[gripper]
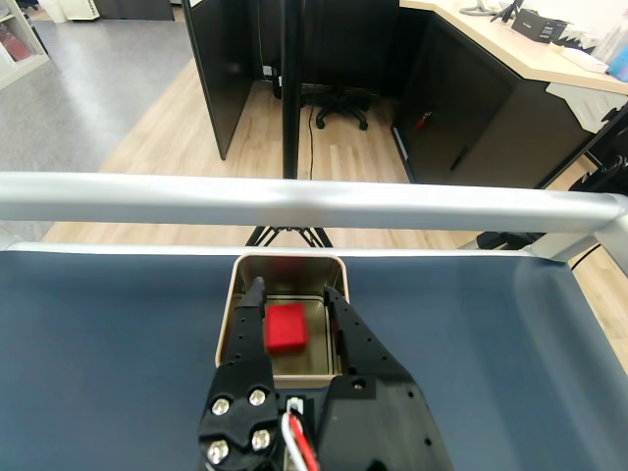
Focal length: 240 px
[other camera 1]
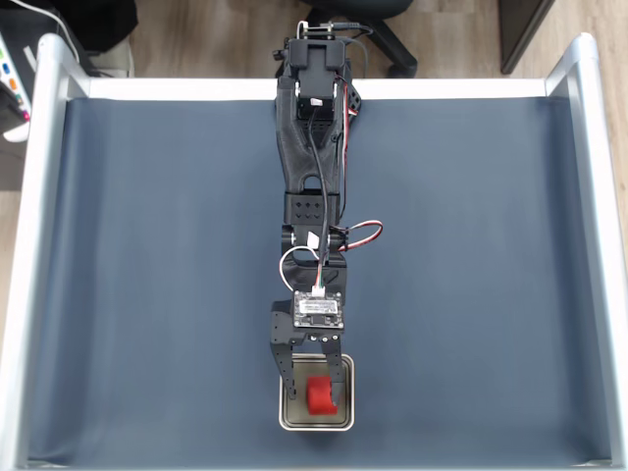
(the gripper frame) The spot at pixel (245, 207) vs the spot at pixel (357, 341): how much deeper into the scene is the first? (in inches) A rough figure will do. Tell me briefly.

Around 3 inches, I think.

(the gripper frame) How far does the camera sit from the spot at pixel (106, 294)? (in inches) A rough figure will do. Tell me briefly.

It's roughly 8 inches from the lens.

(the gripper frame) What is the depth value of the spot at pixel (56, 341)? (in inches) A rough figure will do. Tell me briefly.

I'd estimate 7 inches.

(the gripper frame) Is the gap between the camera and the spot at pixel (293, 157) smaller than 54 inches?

yes

